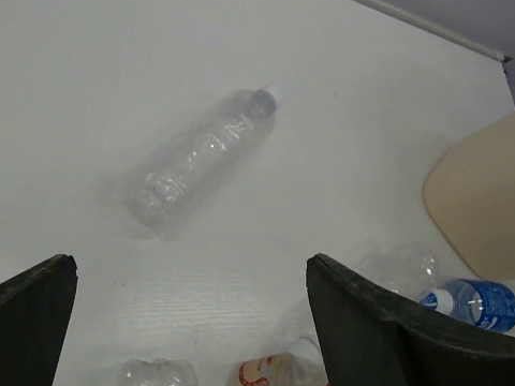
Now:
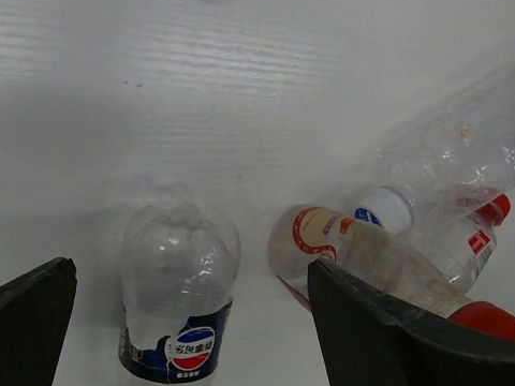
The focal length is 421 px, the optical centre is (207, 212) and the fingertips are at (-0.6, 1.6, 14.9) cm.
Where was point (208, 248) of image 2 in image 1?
[173, 378]
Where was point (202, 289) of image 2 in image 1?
out of view
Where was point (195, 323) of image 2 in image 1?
out of view
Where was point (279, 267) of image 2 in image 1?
out of view
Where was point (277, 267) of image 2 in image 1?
out of view
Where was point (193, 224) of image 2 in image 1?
[162, 363]
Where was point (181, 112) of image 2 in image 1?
[152, 299]
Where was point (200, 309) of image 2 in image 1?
out of view
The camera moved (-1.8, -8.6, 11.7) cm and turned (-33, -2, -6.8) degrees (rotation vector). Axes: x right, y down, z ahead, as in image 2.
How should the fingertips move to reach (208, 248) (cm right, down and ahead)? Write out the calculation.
Same point in image 1: (173, 378)
Lens distortion: small
With the camera's turn undone = (173, 378) rotated by (33, 2, 6.8) degrees = (185, 123)
Disparity in y = 123 - 248 = -125 px
Pixels from centre = 123 - 212 = -89 px
Depth = (focal length * move down - pixels from centre * move ahead) / disparity = (421 * (-8.6) - (-89) * 11.7) / (-125) = (-3620.6 - (-1041.3)) / (-125) = -2579.3 / (-125) = 20.6 cm
Right of the camera = (x - centre x) * depth / focal length = (208 - 207) * 20.6 / 421 = 0.0 cm
Down from the camera = (y - centre y) * depth / focal length = (248 - 212) * 20.6 / 421 = 1.8 cm
Offset = (right, down, depth) - fingertips = (0.0, 1.8, 20.6) - (-0.6, 1.6, 14.9) = (0.6, 0.2, 5.7) cm
Between the fingers? no
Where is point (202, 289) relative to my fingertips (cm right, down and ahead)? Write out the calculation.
Same point in image 1: out of view, so can't triangulate
Estimated depth: about 20.7 cm
Right of the camera = (x - centre x) * depth / focal length = (202 - 207) * 20.7 / 421 = -0.2 cm
Down from the camera = (y - centre y) * depth / focal length = (289 - 212) * 20.7 / 421 = 3.8 cm
Offset = (right, down, depth) - fingertips = (-0.2, 3.8, 20.7) - (-0.6, 1.6, 14.9) = (0.4, 2.2, 5.8) cm
Between the fingers? no
